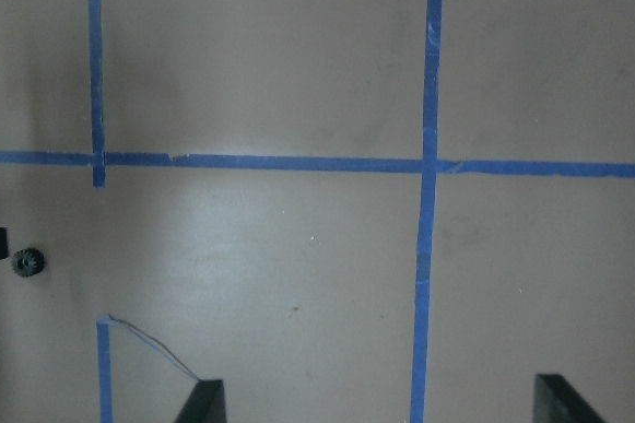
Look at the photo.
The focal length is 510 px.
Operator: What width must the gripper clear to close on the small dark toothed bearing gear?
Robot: 1.0 inches.
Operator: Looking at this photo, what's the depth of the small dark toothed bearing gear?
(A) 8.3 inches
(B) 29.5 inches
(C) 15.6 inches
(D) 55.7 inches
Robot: (C) 15.6 inches
